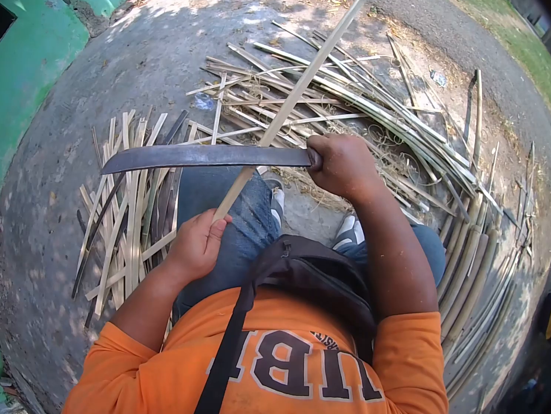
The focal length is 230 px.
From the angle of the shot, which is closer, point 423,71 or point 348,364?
point 348,364

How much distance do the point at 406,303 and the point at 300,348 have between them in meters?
0.17

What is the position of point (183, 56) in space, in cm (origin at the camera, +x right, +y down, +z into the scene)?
(-41.7, -72.4, 85.4)

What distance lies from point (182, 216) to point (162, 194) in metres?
0.45

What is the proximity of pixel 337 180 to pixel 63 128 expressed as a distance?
1.32 m

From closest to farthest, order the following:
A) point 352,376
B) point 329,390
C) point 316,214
point 329,390 < point 352,376 < point 316,214

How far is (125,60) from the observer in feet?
2.79

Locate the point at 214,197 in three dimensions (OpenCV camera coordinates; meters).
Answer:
(-0.100, -0.016, 0.362)

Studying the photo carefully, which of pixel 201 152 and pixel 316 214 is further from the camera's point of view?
pixel 316 214

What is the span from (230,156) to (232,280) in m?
0.21

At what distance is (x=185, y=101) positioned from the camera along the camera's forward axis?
803 mm

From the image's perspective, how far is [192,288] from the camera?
1.272ft

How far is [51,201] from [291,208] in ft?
3.57

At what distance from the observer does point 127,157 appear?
0.748 feet

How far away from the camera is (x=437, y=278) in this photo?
33.9cm

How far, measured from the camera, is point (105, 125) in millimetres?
764

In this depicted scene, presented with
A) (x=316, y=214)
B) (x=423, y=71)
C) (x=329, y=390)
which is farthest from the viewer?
(x=423, y=71)

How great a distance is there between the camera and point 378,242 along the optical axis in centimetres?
29.8

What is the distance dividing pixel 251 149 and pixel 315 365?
294mm

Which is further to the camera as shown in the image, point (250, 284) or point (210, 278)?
point (210, 278)

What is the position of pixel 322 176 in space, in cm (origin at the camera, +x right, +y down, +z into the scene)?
(6.9, -4.5, 33.2)

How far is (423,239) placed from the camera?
13.63 inches

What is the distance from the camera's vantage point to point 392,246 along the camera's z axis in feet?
0.94
